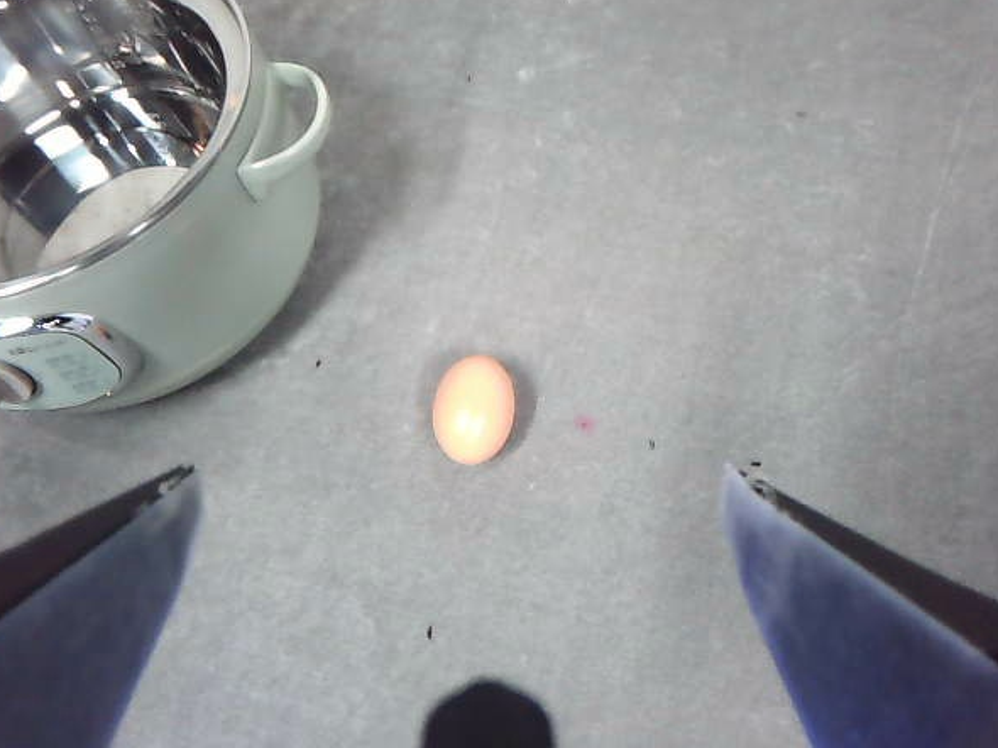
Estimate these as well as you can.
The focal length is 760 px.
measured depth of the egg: 38.5 centimeters
